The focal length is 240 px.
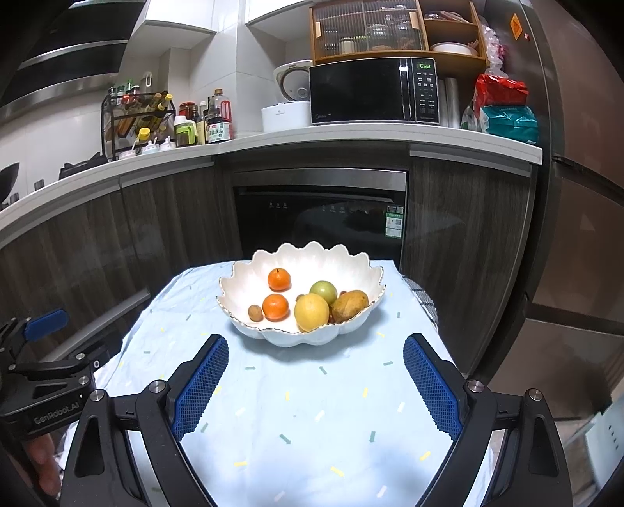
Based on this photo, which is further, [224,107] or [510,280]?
[224,107]

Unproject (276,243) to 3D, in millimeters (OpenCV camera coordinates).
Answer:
(-134, -87, 812)

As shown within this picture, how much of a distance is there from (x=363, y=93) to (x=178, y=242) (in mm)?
778

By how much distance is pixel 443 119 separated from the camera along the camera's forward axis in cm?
73.7

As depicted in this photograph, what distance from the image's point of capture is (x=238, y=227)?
0.869 metres

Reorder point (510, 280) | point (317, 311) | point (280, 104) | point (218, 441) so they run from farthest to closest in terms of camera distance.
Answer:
point (280, 104)
point (510, 280)
point (317, 311)
point (218, 441)

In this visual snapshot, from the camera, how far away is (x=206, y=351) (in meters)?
0.095

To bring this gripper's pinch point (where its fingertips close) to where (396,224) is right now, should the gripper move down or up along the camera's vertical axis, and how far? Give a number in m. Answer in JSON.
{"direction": "up", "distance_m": 0.152}

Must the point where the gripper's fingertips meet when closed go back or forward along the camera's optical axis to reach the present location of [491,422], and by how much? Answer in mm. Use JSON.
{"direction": "back", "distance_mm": 81}

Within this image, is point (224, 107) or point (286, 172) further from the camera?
point (224, 107)

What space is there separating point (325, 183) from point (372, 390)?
53.2 centimetres

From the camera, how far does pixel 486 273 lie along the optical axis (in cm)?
51.3

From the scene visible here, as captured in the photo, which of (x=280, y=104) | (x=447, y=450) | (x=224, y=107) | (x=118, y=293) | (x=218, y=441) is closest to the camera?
(x=447, y=450)

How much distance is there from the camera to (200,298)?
1.534 ft

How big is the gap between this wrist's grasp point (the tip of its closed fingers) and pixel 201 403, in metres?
0.072

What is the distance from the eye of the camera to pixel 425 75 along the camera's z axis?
0.503m

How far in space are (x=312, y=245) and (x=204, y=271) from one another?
29.1 centimetres

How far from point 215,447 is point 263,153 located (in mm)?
743

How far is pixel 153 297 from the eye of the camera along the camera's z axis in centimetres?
63.4

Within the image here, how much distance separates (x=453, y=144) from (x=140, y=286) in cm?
90.9

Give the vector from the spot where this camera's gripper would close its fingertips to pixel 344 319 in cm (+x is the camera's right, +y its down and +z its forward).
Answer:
(4.2, 3.8, 22.0)

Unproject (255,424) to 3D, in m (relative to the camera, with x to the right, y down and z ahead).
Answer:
(-0.070, 0.181, 0.232)

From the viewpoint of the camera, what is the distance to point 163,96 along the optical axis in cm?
68.9

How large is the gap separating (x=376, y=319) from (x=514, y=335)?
404mm

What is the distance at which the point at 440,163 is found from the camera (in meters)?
0.468

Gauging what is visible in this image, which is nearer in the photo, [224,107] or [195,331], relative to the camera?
[195,331]

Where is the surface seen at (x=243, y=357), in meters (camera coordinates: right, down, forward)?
(-0.107, 0.132, 0.333)
